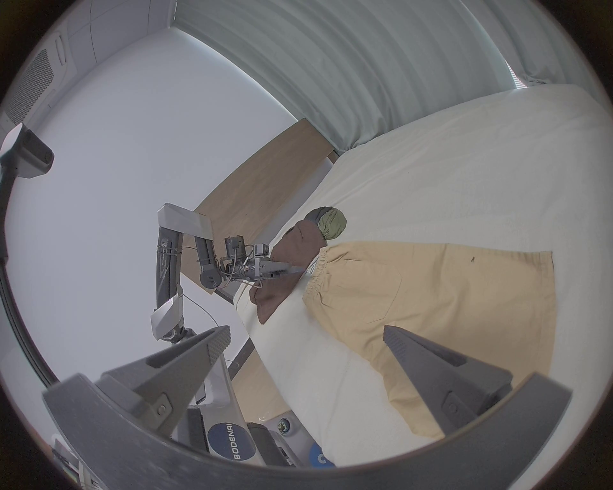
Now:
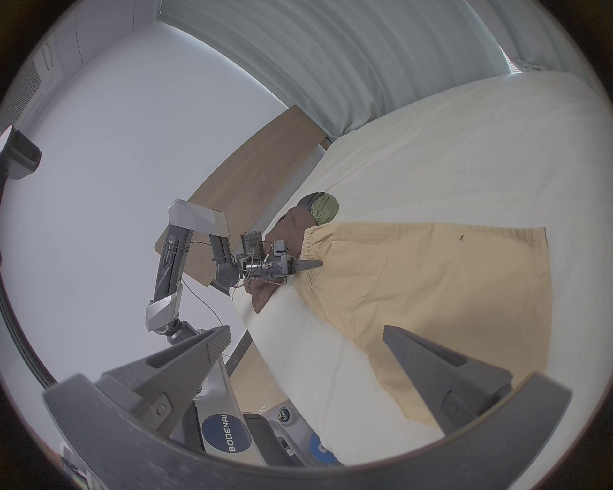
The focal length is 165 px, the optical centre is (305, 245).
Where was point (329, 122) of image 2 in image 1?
[337, 135]
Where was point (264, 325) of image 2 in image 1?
[268, 335]
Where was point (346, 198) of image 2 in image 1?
[353, 214]
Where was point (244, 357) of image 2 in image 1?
[245, 364]
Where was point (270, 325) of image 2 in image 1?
[274, 335]
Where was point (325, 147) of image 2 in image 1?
[332, 161]
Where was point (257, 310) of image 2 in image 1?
[262, 321]
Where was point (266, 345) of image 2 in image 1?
[269, 354]
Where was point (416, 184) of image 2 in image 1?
[423, 203]
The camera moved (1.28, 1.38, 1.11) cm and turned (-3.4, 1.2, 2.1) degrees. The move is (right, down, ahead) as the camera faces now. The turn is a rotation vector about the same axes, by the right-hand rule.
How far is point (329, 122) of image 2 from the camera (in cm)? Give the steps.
In image 1: (337, 135)
Lens distortion: too large to triangulate
Estimated depth ≈ 116.8 cm
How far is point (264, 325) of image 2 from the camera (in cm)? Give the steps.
In image 1: (268, 335)
Lens distortion: too large to triangulate
Estimated depth ≈ 46.0 cm
